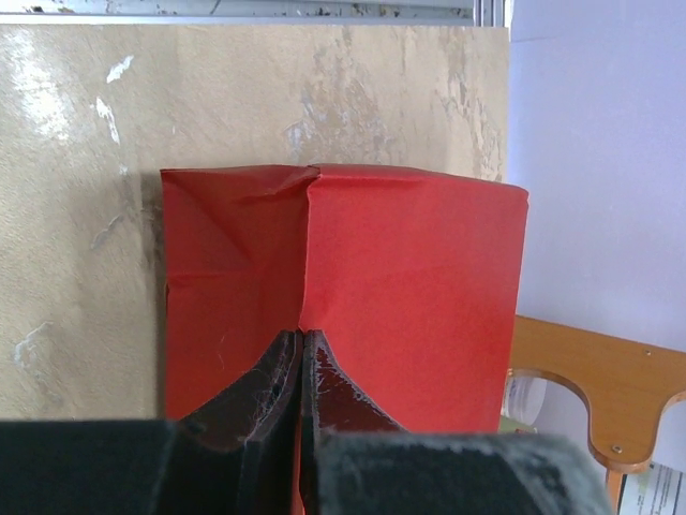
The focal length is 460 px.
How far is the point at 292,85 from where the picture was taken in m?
0.247

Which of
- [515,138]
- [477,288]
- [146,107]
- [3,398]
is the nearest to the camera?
[3,398]

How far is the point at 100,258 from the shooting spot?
0.589 feet

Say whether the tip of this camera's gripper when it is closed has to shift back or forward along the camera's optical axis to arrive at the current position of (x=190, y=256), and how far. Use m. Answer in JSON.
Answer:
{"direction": "forward", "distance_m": 0.037}

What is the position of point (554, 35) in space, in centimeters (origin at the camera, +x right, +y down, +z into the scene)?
(21.2, -22.1, 46.8)

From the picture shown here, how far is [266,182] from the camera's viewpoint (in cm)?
16.0

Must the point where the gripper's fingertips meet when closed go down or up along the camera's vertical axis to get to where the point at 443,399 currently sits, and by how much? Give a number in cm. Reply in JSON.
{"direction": "down", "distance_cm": 4.8}

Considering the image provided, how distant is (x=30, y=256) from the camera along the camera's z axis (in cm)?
16.0

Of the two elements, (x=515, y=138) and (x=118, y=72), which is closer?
(x=118, y=72)

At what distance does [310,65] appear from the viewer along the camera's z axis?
0.837ft

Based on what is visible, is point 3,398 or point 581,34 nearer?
point 3,398

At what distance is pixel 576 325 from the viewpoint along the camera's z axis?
54.2 centimetres

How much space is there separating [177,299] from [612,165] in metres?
0.454

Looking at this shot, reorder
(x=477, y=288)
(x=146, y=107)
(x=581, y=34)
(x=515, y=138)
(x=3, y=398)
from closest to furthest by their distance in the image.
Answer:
(x=3, y=398) → (x=146, y=107) → (x=477, y=288) → (x=581, y=34) → (x=515, y=138)

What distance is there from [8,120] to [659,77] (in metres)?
0.501

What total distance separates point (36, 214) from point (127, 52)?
7.1cm

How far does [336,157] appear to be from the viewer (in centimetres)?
28.4

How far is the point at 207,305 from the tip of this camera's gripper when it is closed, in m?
0.055

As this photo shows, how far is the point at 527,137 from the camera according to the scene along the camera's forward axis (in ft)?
1.674

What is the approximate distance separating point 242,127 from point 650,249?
1.445ft

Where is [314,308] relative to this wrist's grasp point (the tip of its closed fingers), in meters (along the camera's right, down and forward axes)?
(0.003, -0.008, 0.008)

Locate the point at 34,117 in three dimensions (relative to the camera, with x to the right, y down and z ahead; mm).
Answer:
(-107, -48, 155)

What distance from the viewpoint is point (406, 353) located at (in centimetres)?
20.5

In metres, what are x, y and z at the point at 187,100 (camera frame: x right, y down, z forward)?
(-0.069, -0.069, 0.200)

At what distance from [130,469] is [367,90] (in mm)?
296

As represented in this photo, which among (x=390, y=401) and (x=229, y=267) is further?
(x=390, y=401)

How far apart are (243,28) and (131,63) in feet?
0.205
